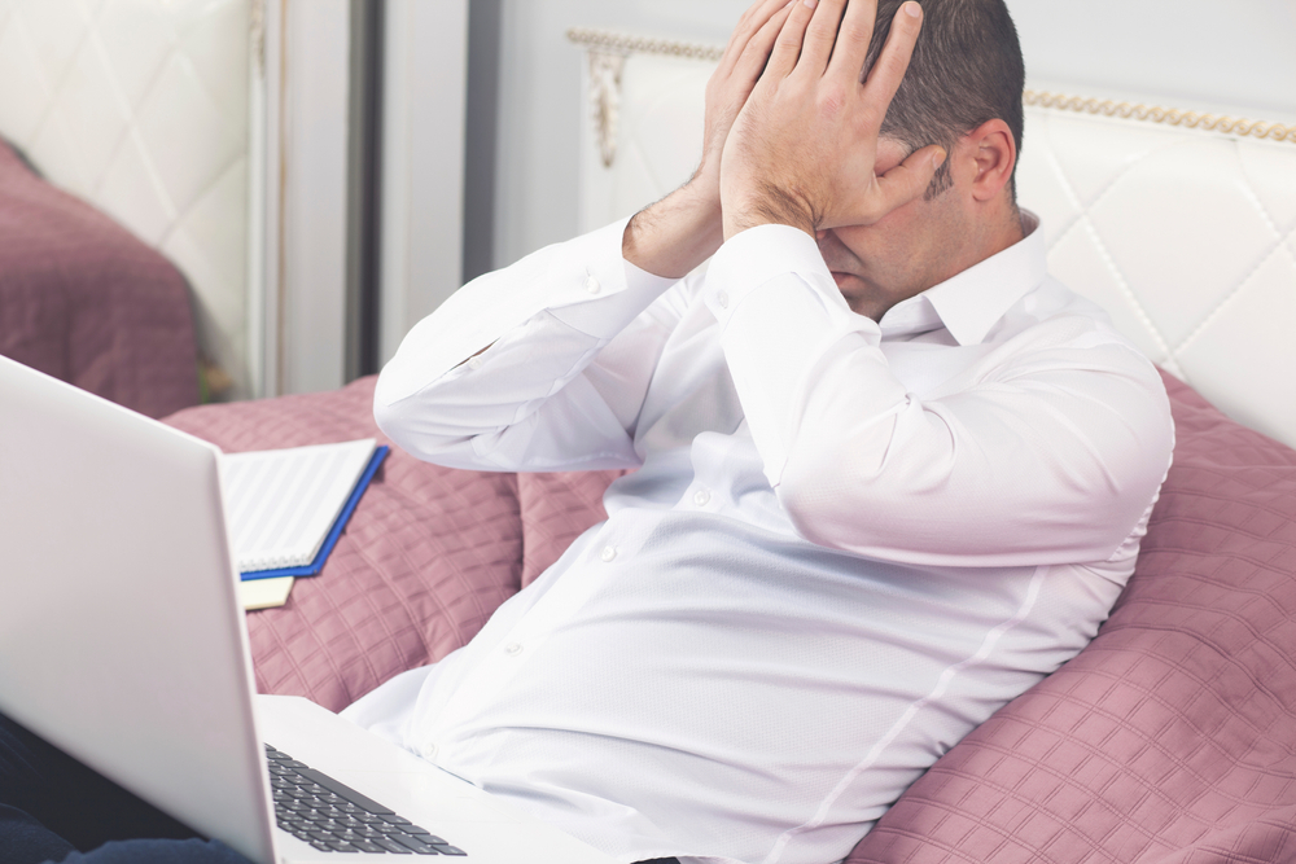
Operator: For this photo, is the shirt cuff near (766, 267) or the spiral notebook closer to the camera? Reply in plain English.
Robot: Should be the shirt cuff.
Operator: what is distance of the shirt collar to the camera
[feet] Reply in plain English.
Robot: About 4.4 ft from the camera.
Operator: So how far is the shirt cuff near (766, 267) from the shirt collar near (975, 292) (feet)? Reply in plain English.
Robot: approx 0.8 ft
